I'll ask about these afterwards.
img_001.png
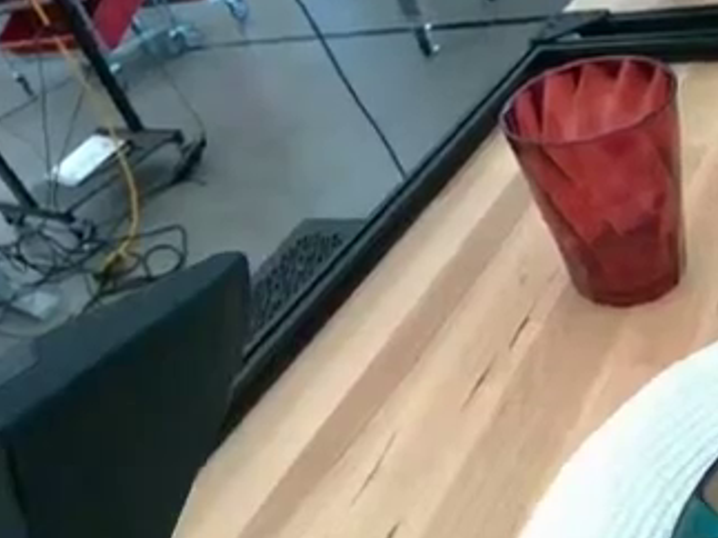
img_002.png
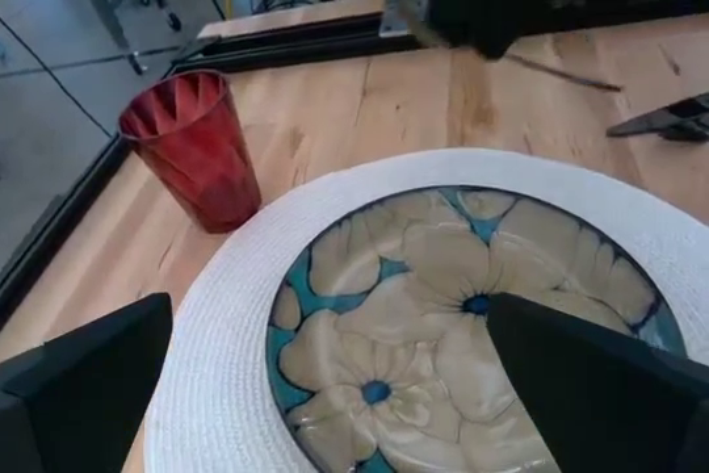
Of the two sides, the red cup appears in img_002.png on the left.
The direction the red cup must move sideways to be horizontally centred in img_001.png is left.
